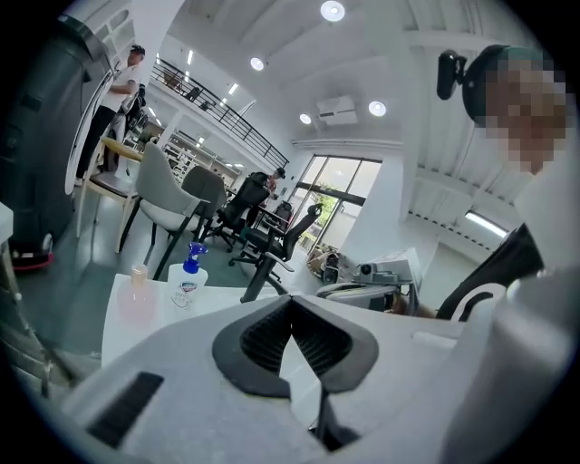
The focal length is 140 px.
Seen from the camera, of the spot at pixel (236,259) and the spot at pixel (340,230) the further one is the spot at pixel (340,230).
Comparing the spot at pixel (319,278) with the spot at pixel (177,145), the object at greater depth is the spot at pixel (177,145).
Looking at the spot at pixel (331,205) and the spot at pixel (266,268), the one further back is the spot at pixel (331,205).
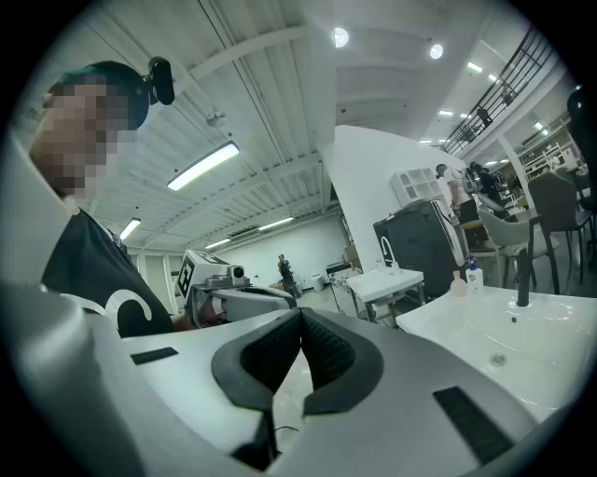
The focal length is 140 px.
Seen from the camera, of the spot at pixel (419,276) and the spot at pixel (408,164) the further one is the spot at pixel (408,164).
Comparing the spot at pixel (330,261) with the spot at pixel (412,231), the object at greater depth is the spot at pixel (330,261).
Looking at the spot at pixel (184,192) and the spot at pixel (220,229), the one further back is the spot at pixel (220,229).
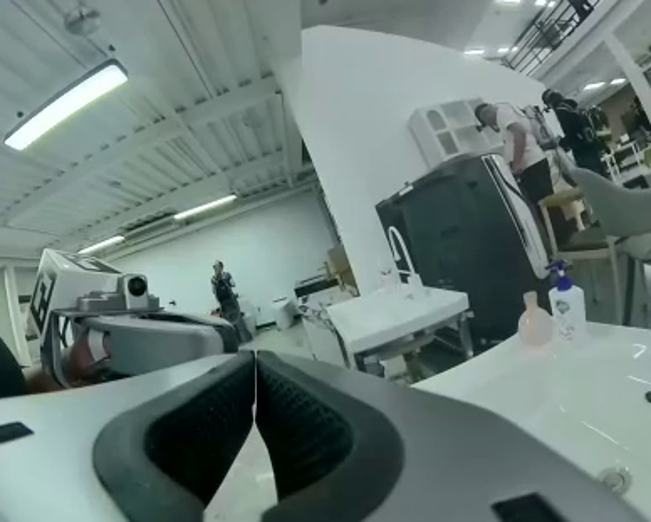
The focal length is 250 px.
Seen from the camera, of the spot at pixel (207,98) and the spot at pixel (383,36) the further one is the spot at pixel (383,36).
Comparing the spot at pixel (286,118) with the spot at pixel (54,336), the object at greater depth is the spot at pixel (286,118).
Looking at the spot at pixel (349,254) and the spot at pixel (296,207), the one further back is the spot at pixel (296,207).
